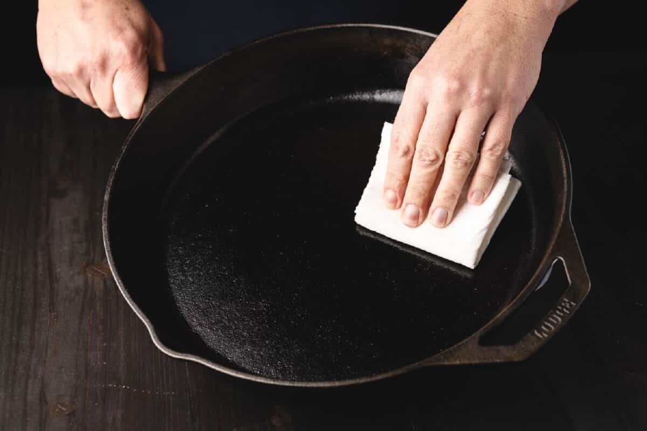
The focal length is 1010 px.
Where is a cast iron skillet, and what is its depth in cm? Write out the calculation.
Location: (293, 230)
Edges: (110, 175), (588, 284)
Apparent size = sqrt((588 - 110)**2 + (284 - 175)**2) = 490 px
Actual size ~ 38.0 cm
Distance from the camera = focal length * actual size / apparent size = 1010 * 38.0 / 490 = 78.3 cm
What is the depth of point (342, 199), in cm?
80.4
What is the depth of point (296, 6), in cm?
96.3
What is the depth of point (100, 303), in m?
0.77
